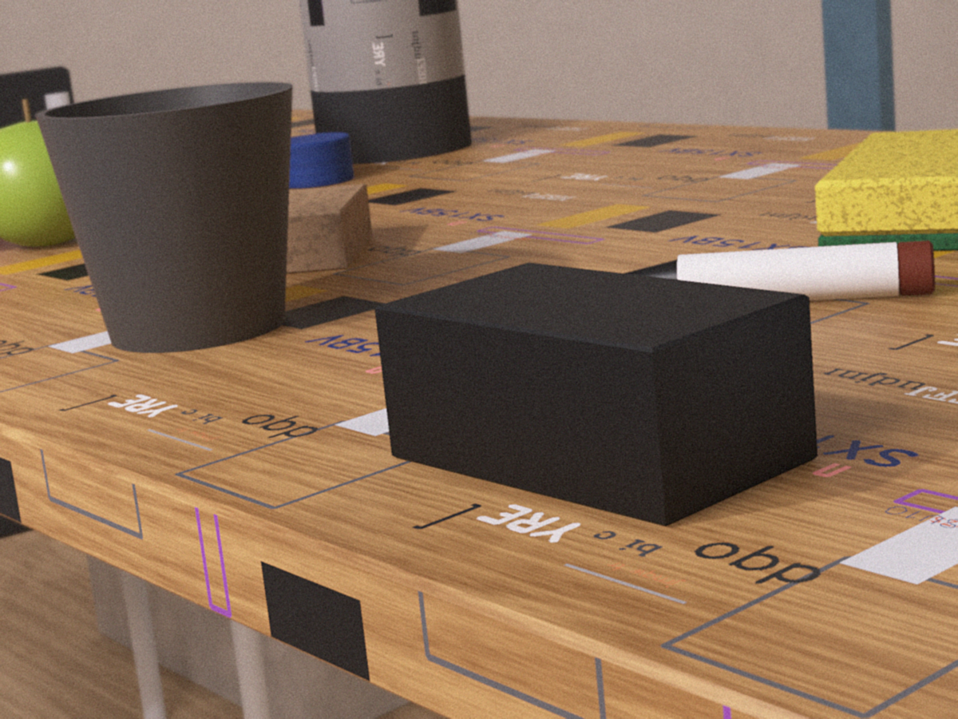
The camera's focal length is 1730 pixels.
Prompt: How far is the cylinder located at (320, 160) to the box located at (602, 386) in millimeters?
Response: 535

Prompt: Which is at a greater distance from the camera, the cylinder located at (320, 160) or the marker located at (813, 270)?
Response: cylinder

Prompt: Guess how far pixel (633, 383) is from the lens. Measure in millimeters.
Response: 356

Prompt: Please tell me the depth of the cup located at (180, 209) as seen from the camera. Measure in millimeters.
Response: 539

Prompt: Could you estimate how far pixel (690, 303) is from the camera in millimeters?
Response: 384

